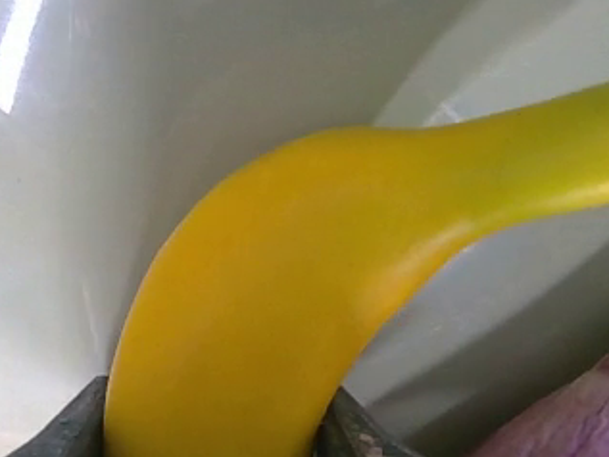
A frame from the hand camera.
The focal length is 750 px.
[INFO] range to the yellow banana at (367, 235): 4 inches
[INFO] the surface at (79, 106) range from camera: 5 inches
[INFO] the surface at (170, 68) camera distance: 4 inches
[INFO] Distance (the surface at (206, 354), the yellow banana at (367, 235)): 1 inch
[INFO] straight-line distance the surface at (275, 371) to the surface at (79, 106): 2 inches
